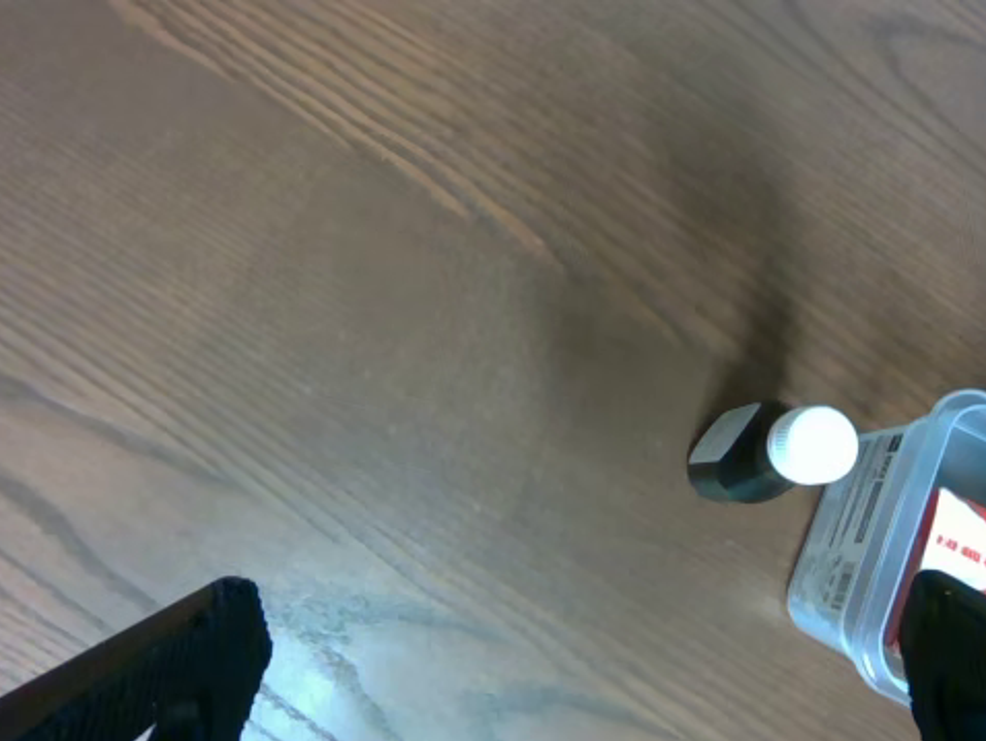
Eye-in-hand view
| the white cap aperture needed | 3.3 centimetres |
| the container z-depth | 31.7 centimetres |
